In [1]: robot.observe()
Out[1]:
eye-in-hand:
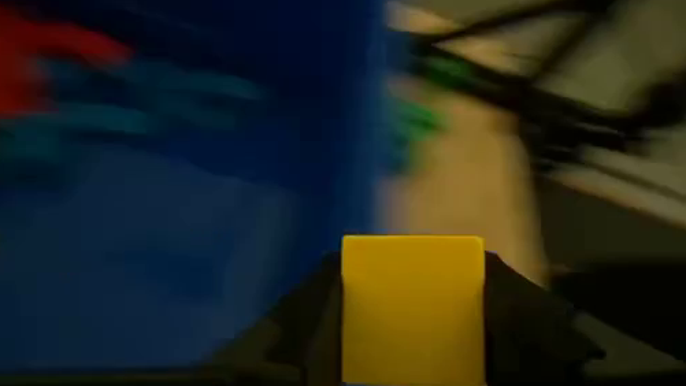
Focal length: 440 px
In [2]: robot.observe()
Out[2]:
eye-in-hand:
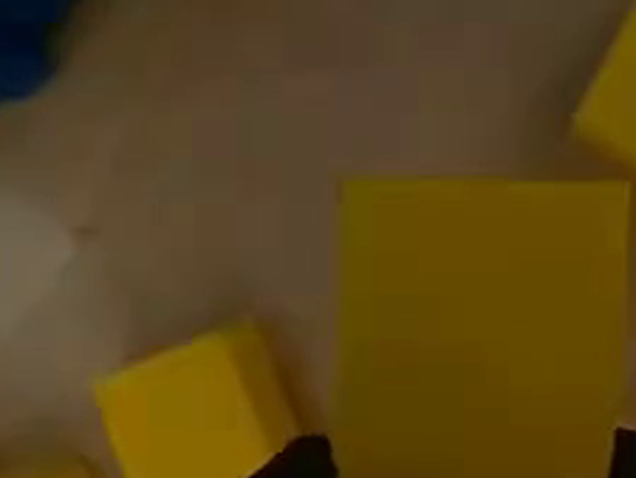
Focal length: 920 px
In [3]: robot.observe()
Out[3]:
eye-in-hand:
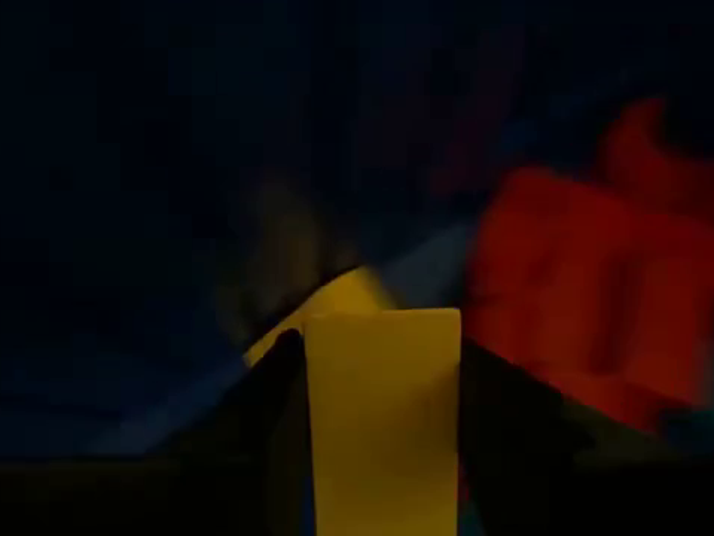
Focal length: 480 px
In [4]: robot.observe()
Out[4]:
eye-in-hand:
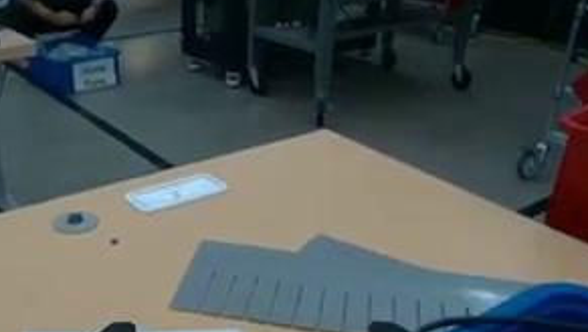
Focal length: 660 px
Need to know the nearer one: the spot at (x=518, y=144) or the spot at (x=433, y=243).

The spot at (x=433, y=243).

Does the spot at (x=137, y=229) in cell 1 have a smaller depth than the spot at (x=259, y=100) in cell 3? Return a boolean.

False

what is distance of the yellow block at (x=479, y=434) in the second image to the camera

9.4 centimetres.

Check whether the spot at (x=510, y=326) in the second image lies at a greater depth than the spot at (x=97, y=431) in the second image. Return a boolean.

False

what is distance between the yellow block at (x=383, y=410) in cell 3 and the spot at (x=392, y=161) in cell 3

7.1 centimetres.

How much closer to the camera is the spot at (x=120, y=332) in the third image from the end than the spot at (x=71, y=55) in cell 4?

354.0 centimetres.

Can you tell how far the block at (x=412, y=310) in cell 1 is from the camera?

8.9 centimetres.

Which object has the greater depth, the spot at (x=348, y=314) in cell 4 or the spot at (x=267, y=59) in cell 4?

The spot at (x=267, y=59) in cell 4.

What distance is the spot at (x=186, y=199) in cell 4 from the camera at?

115.5 centimetres.

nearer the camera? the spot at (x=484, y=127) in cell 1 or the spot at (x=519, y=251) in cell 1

The spot at (x=519, y=251) in cell 1.

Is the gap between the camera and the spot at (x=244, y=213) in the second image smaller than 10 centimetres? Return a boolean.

False

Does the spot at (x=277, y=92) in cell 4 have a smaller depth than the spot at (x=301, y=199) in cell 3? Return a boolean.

False

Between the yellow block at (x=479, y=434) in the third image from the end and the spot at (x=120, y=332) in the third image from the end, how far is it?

10.0 centimetres.

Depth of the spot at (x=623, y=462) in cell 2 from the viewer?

9.2 centimetres.

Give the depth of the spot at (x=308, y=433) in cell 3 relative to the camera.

9.0 centimetres.

